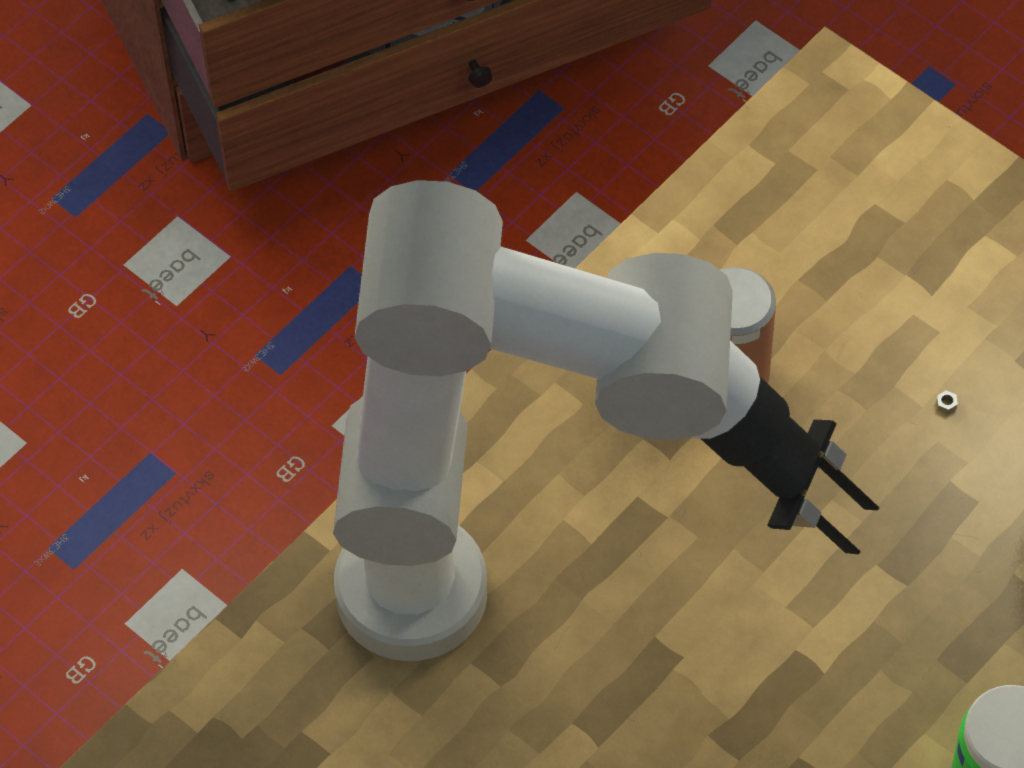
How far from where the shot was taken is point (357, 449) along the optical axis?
260.4cm

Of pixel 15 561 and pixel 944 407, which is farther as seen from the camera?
pixel 15 561

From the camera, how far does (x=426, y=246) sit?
235.8cm

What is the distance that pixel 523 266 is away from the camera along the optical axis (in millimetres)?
2407

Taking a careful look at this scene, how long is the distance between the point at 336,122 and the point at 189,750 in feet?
4.180

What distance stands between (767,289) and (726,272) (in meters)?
0.037

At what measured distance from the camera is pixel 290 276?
4.017m

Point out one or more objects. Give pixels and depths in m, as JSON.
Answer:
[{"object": "nut", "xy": [949, 397], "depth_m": 2.894}]

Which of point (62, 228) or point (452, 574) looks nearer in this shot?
point (452, 574)

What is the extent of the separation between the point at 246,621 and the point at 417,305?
550 mm

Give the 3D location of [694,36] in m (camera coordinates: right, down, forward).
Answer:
(0.222, -0.423, 4.186)

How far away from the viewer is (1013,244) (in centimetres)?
297.8

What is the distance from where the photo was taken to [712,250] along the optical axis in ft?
9.779

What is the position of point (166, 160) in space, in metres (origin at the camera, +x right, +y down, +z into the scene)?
(-0.412, -0.267, 4.106)

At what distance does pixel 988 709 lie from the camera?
2645 millimetres

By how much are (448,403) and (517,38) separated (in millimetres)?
1458

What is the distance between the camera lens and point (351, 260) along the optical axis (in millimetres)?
4027
